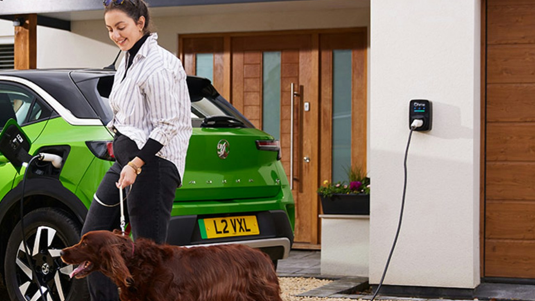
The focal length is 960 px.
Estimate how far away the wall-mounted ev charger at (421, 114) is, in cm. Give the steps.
Edges: (420, 99), (420, 131)
Real size: about 25.9 cm
Apparent size = 131 - 99 = 32 px
Distance from the camera = focal length * real size / apparent size = 960 * 25.9 / 32 = 777.0 cm
